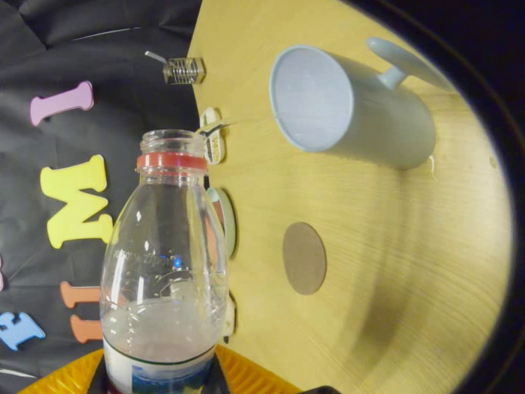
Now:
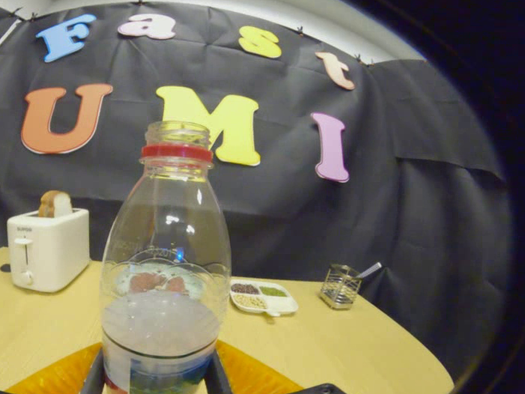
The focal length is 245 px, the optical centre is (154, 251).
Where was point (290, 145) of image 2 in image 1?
hidden
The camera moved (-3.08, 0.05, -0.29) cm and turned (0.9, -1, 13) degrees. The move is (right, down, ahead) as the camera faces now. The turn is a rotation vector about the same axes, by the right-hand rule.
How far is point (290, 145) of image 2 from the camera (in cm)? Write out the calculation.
In image 1: hidden, so can't triangulate
Depth by eye ~ 66.5 cm
